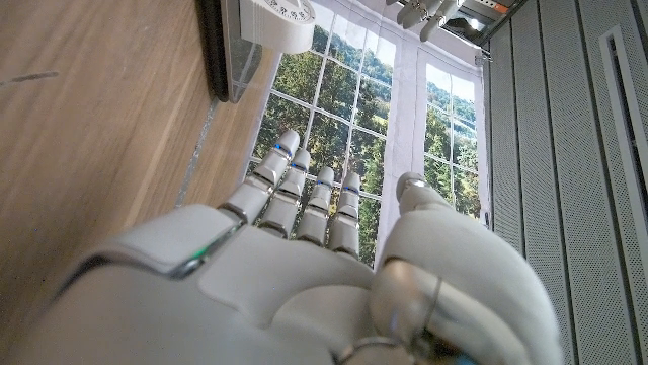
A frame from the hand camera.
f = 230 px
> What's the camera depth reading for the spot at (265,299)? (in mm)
Approximately 60 millimetres
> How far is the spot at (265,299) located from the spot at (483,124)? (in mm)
Approximately 1098 millimetres
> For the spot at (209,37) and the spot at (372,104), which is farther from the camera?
The spot at (372,104)
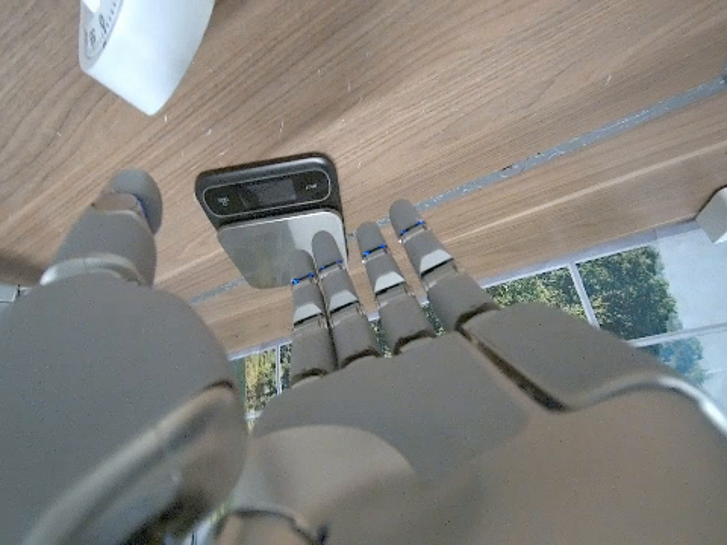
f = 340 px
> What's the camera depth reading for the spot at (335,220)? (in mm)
Approximately 378 millimetres
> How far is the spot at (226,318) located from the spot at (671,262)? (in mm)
Approximately 737 millimetres
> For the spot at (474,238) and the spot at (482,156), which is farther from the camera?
The spot at (474,238)
